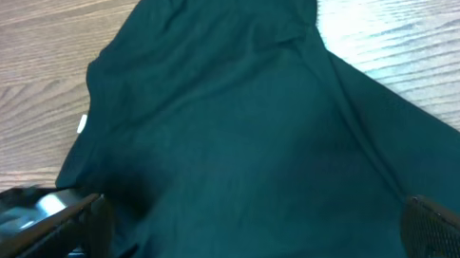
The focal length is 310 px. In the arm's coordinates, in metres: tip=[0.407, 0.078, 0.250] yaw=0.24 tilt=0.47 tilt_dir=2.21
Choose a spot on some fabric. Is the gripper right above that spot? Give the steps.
Fabric: pixel (257, 156)
Spot straight below the gripper: (300, 130)
Gap right in the image ~ -0.049 m
Gap up in the image ~ -0.032 m
Image right, in the arm's axes = (cos(yaw), sin(yaw)) = (cos(0.24), sin(0.24)) = (0.971, 0.238)
Image up, in the arm's axes = (-sin(yaw), cos(yaw)) = (-0.238, 0.971)
Move = gap right * image right + gap up * image up = -0.049 * (0.971, 0.238) + (-0.032) * (-0.238, 0.971) = (-0.040, -0.043) m
Goal = tip + move = (0.407, 0.078) + (-0.040, -0.043) = (0.367, 0.035) m
Length of the move = sqrt((-0.040)**2 + (-0.043)**2) = 0.059 m
Lined up (within 0.02 m)? 0.059 >= 0.02, so no
